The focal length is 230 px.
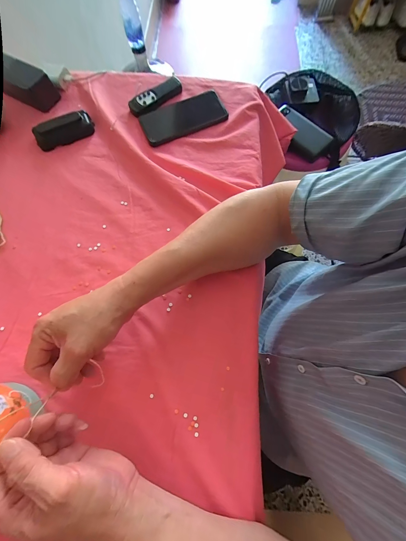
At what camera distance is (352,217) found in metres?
0.237

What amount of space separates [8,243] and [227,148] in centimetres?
42.1

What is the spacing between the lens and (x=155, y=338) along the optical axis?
13.29 inches

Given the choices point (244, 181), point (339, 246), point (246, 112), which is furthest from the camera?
point (246, 112)

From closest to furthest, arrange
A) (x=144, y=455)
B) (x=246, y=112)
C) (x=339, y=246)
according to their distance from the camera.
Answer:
1. (x=339, y=246)
2. (x=144, y=455)
3. (x=246, y=112)

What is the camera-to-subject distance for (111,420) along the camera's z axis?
0.308 m

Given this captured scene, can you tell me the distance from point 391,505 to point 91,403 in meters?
0.338

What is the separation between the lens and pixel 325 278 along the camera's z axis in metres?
0.355

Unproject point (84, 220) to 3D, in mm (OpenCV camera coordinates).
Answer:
(-204, -85, 400)

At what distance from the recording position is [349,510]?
0.217m

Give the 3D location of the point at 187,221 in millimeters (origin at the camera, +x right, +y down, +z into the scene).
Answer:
(-26, -83, 391)

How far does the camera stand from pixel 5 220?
1.353ft

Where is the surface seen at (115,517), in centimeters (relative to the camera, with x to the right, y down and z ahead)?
(-7.7, 21.9, 19.6)

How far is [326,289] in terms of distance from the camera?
0.361m

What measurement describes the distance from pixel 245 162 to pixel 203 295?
0.263 m

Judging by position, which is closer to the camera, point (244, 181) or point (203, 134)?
point (244, 181)

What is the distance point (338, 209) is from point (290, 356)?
0.697 feet

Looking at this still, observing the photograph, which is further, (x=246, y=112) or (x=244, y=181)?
(x=246, y=112)

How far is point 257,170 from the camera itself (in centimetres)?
42.6

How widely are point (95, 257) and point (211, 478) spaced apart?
35.6 centimetres

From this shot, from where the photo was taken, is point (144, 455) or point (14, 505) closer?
point (14, 505)

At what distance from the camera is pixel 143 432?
0.302 meters

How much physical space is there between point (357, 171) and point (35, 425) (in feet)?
1.381
